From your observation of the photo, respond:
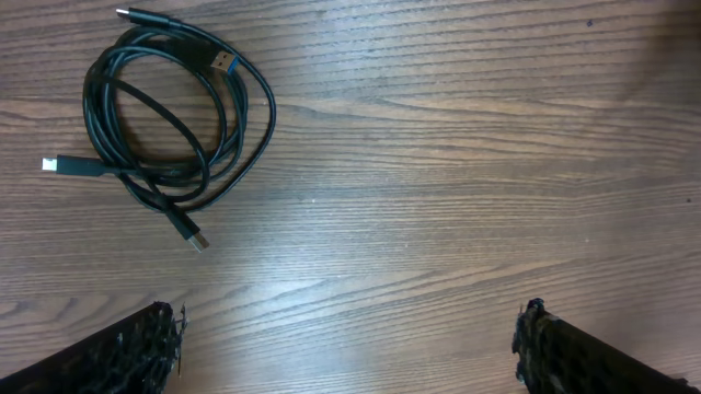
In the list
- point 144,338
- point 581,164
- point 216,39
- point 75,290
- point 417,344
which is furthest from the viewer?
point 417,344

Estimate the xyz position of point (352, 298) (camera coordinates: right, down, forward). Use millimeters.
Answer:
(0, 97, 345)

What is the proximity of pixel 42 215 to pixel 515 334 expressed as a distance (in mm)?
461

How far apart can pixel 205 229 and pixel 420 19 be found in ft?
0.77

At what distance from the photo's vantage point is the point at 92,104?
0.23 metres

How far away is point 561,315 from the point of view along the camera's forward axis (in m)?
0.40

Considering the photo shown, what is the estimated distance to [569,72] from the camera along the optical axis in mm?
296

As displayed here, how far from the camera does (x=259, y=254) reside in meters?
0.31

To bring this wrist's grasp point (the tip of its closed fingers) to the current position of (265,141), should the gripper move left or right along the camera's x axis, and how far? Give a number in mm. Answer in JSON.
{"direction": "left", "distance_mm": 66}

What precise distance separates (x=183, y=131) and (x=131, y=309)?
6.85 inches

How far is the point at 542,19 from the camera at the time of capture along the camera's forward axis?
27.6 cm

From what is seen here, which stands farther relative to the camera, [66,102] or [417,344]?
[417,344]

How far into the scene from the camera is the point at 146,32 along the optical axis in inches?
8.93

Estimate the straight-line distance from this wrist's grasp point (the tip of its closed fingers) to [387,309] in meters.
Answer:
0.28

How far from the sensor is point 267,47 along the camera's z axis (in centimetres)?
25.2

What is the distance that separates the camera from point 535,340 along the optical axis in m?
0.09

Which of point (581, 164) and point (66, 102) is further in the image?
point (581, 164)

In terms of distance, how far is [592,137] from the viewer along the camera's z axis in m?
0.32

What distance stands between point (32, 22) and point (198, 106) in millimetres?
107

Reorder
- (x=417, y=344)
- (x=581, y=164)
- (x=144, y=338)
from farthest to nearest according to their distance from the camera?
(x=417, y=344) → (x=581, y=164) → (x=144, y=338)

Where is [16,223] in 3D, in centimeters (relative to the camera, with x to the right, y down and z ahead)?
(-25.4, 2.0, 26.7)

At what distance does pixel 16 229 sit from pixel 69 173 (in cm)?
9.7

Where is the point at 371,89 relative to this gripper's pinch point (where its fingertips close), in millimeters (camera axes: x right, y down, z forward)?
(16, -117, 179)

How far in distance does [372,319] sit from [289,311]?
84 mm

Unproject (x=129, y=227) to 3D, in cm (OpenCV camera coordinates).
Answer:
(-17.8, 2.4, 28.3)

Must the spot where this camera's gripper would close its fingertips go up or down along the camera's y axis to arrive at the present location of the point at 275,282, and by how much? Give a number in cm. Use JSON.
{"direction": "down", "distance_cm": 4.4}

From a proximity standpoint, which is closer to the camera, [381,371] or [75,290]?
[75,290]
